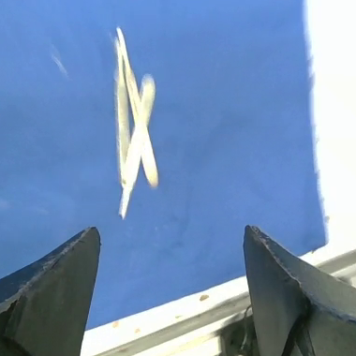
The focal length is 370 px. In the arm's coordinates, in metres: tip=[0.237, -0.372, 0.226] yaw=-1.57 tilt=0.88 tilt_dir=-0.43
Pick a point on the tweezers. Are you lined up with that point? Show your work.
Tweezers: pixel (132, 134)
Where the gripper would land if it went straight down: (78, 188)
Offset right in the image ≈ 0.050 m
Offset up in the image ≈ 0.050 m
Image right, in the arm's axes = (cos(yaw), sin(yaw)) = (cos(-1.57), sin(-1.57)) = (0.001, -1.000)
Image up, in the arm's axes = (-sin(yaw), cos(yaw)) = (1.000, 0.001)
Move = offset right × image right + offset up × image up = 0.050 × (0.001, -1.000) + 0.050 × (1.000, 0.001) = (0.050, -0.050) m
New position = tip + move = (0.237, -0.372) + (0.050, -0.050) = (0.287, -0.422) m
Length of the move = √(0.050² + (-0.050)²) = 0.071 m
Lined up (within 0.02 m)? 0.071 ≥ 0.02, so no
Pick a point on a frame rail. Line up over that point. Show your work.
Frame rail: pixel (178, 350)
Where the gripper would land if it went straight down: (78, 188)
Offset right in the image ≈ 0.104 m
Offset up in the image ≈ -0.183 m
Image right, in the arm's axes = (cos(yaw), sin(yaw)) = (cos(-1.57), sin(-1.57)) = (0.001, -1.000)
Image up, in the arm's axes = (-sin(yaw), cos(yaw)) = (1.000, 0.001)
Move = offset right × image right + offset up × image up = 0.104 × (0.001, -1.000) + (-0.183) × (1.000, 0.001) = (-0.183, -0.104) m
New position = tip + move = (0.237, -0.372) + (-0.183, -0.104) = (0.054, -0.476) m
Length of the move = √((-0.183)² + (-0.104)²) = 0.210 m
Lined up already (within 0.02 m)? 0.210 ≥ 0.02, so no
